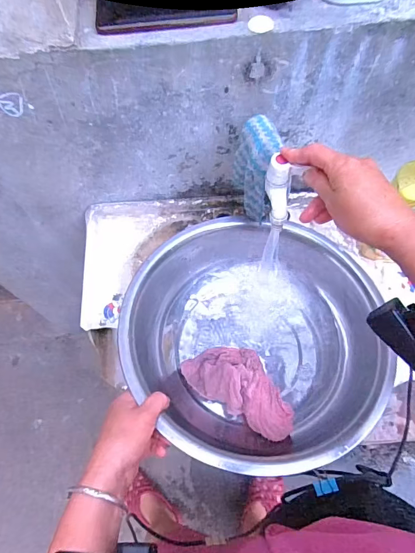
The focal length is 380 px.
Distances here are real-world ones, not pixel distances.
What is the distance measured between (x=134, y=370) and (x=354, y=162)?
0.34 m

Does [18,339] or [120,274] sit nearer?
[120,274]

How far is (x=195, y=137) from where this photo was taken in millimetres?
560

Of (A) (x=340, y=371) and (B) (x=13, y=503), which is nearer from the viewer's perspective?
(A) (x=340, y=371)

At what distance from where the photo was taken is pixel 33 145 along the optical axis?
549 millimetres

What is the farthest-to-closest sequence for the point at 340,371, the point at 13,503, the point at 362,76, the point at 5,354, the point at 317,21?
the point at 5,354 → the point at 13,503 → the point at 340,371 → the point at 362,76 → the point at 317,21

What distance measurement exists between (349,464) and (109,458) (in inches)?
46.00

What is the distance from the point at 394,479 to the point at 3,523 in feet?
4.15

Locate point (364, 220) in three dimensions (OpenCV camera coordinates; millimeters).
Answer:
(142, -50, 339)

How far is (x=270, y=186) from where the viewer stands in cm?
44.9

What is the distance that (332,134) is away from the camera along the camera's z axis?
1.884 feet

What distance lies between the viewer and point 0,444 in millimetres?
1264

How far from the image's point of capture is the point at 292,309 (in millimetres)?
621

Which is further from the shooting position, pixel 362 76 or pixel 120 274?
pixel 120 274

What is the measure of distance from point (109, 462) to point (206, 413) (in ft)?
0.65

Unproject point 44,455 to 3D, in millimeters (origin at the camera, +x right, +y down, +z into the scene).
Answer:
(-536, 591, 1239)

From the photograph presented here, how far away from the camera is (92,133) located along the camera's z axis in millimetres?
537

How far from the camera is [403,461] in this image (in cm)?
123.8

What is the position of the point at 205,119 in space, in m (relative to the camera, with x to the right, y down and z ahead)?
(-0.003, -0.223, 0.532)

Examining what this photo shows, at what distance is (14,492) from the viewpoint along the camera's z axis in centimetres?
120.1

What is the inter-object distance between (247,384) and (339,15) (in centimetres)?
46.8

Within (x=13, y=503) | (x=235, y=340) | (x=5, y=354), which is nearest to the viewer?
(x=235, y=340)

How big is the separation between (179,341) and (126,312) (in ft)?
0.40
